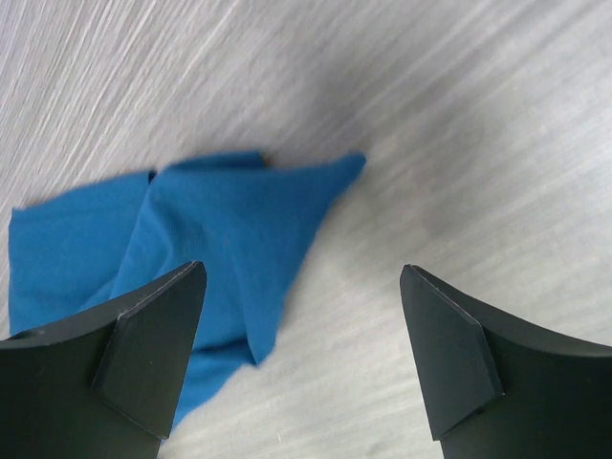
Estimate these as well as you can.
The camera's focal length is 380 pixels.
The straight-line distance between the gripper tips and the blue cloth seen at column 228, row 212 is 4.8 cm.
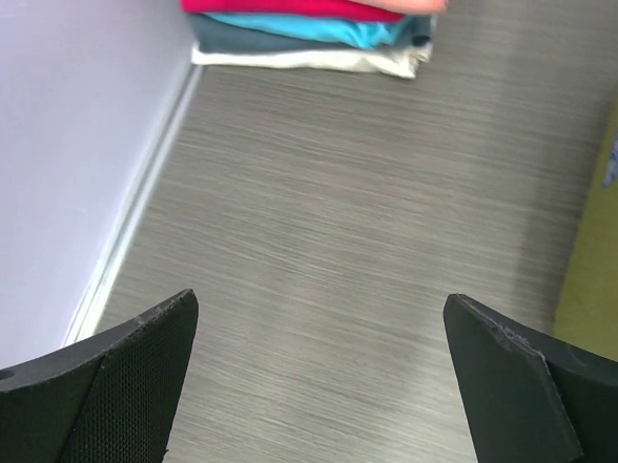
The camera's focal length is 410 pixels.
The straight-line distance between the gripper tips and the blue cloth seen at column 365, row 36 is 33.6 cm.
